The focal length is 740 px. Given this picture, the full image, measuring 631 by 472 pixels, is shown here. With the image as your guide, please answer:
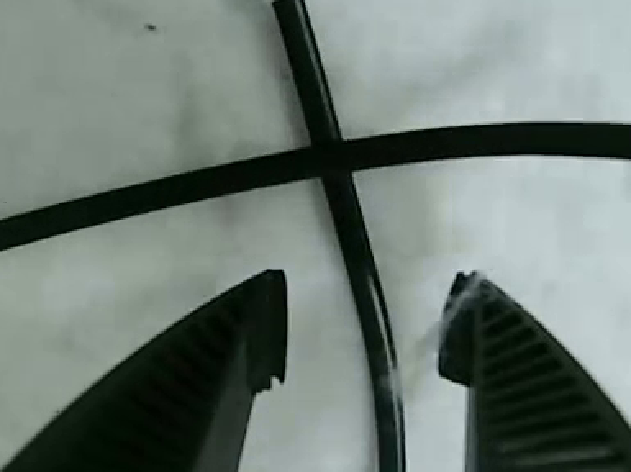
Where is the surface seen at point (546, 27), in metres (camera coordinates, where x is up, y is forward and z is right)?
(0.037, 0.130, 0.041)

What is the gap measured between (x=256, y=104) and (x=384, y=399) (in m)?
0.062

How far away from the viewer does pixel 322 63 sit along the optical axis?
13.0cm

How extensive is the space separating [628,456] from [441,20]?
0.077 meters

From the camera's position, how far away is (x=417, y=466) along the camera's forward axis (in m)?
0.151

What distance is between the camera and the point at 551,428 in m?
0.096

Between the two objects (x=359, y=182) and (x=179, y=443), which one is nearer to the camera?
(x=179, y=443)

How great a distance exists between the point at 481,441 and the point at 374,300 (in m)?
0.050

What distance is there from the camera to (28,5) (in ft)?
0.418

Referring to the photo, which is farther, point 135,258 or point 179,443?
point 135,258

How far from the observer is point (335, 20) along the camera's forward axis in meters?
0.129

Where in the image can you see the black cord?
(346, 220)

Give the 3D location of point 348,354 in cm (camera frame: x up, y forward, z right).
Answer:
(-2.3, 14.5, 0.6)

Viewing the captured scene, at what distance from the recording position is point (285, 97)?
0.132 m

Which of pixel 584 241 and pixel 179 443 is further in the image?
pixel 584 241

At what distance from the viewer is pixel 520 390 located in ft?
0.336

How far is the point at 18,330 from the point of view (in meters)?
0.142
